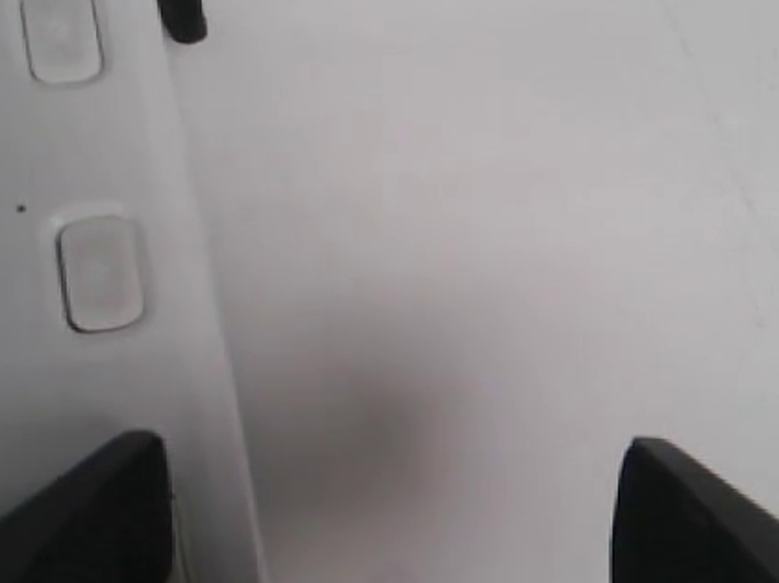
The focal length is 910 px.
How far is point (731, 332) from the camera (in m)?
0.18
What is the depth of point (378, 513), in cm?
15.8
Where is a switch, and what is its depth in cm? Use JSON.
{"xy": [97, 247], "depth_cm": 13.7}
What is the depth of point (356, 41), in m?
0.18
